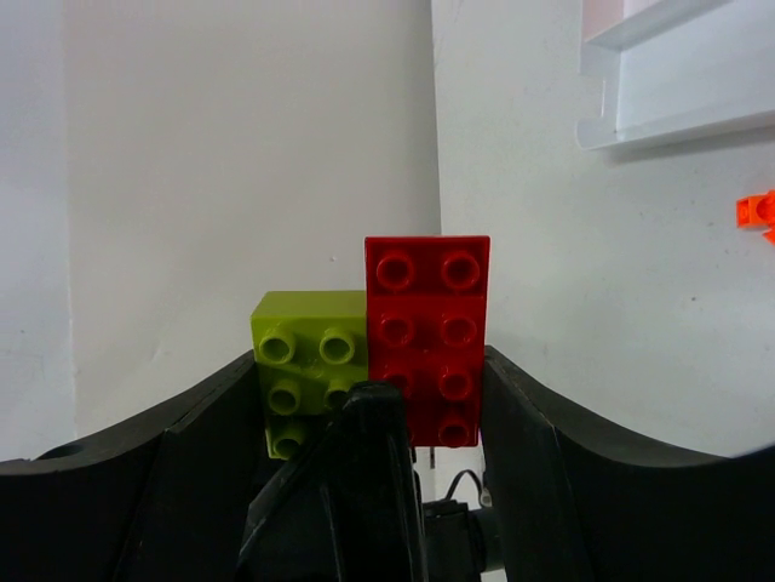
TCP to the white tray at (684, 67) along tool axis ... 223 mm
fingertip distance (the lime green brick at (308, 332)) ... 28 mm
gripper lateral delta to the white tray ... right: 195 mm
